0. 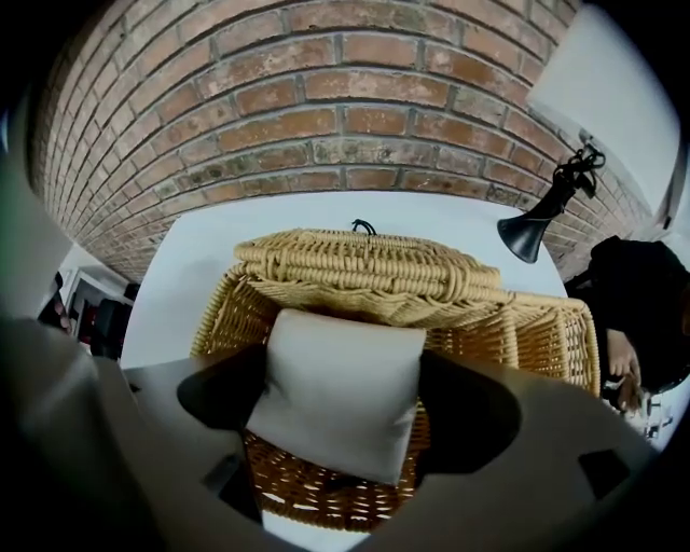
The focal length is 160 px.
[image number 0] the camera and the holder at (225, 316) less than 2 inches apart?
No
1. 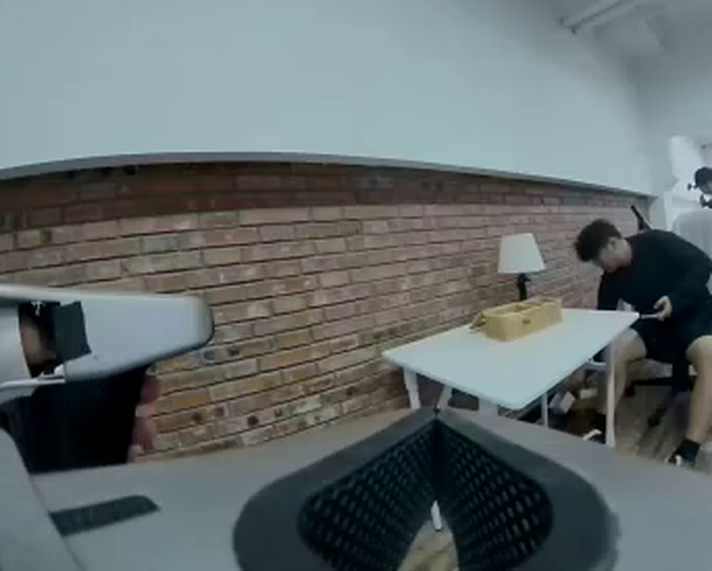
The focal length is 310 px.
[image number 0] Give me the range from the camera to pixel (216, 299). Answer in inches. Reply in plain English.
3.2 inches.
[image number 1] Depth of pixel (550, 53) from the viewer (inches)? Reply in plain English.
The camera is 59.8 inches from pixel (550, 53).
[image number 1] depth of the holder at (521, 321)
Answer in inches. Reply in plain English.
Depth: 37.5 inches.
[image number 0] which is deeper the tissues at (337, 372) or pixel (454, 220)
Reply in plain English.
The farther one is pixel (454, 220).
